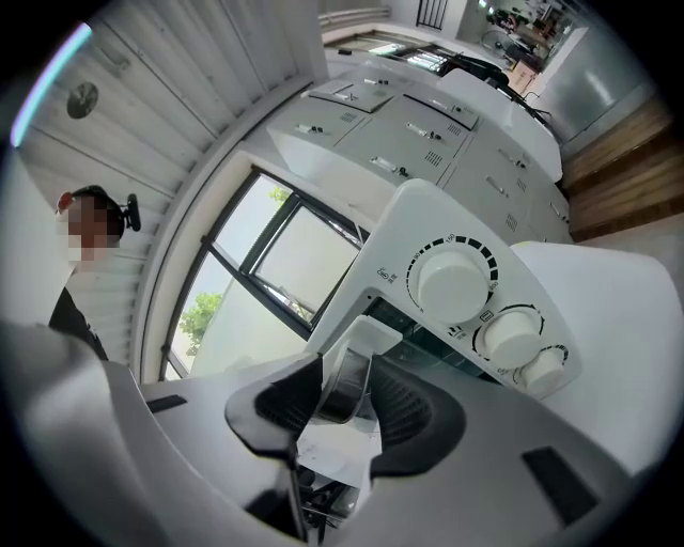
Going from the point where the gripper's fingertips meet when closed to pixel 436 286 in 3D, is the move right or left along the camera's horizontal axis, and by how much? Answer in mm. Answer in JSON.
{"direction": "right", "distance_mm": 56}

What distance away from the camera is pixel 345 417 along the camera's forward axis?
0.081 meters

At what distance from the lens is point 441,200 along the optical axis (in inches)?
3.04

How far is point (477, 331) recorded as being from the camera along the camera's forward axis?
0.303ft

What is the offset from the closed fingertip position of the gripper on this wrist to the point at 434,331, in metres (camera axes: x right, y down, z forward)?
(0.074, -0.009, 0.005)

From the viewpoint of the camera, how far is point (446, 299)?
8.1cm

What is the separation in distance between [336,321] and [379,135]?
82.2 cm

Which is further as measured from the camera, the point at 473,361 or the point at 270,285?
the point at 270,285

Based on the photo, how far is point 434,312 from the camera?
0.085 metres

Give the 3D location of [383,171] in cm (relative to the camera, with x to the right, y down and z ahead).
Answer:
(14.9, -41.0, 57.8)

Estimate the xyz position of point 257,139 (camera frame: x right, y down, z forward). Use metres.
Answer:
(-0.853, -1.295, 1.179)

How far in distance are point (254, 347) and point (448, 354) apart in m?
1.659

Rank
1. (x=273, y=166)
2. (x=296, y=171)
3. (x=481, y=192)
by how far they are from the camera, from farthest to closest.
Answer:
(x=273, y=166)
(x=296, y=171)
(x=481, y=192)

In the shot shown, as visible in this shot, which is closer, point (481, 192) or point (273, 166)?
point (481, 192)

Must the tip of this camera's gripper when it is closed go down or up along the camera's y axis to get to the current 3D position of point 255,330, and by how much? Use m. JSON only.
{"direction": "down", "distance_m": 0.475}

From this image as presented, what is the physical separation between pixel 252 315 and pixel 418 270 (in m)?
1.617

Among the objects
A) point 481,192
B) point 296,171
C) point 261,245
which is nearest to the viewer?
point 481,192

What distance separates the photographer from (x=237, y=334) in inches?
54.48

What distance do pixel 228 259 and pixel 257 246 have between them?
351mm

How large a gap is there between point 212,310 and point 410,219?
207.1 centimetres

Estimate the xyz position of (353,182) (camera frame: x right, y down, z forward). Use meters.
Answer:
(0.036, -0.452, 0.737)

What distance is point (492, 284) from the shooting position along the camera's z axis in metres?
0.077

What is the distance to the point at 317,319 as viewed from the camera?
128.2cm

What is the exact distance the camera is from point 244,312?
138.8 cm

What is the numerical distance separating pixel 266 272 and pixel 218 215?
36.86 inches

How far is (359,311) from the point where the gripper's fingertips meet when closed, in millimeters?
44

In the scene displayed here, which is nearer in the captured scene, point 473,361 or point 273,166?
point 473,361
